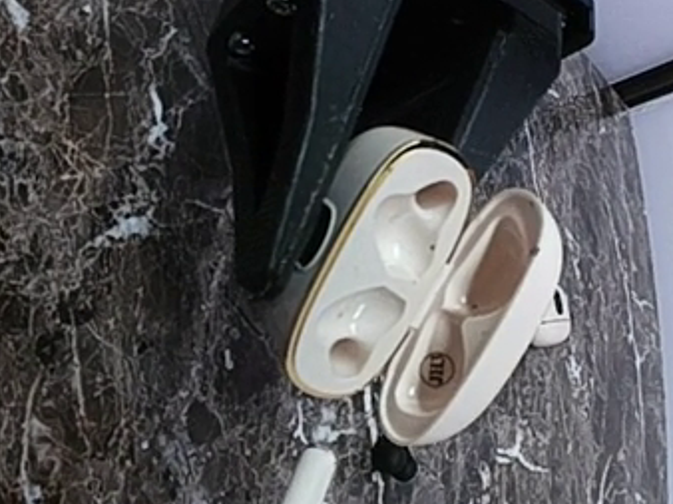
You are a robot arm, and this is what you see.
[INFO] lens-to-spot at pixel x=546, y=60 distance: 15 cm.
[INFO] Distance (the spot at pixel x=62, y=255, the spot at pixel x=329, y=172): 13 cm.
[INFO] distant one of the spot at pixel x=351, y=72, the spot at pixel x=62, y=255: The spot at pixel x=62, y=255.
[INFO] the spot at pixel x=598, y=289 camera depth: 58 cm.
[INFO] the spot at pixel x=154, y=80 range from camera: 27 cm.
[INFO] the spot at pixel x=164, y=419 depth from viewpoint: 24 cm.
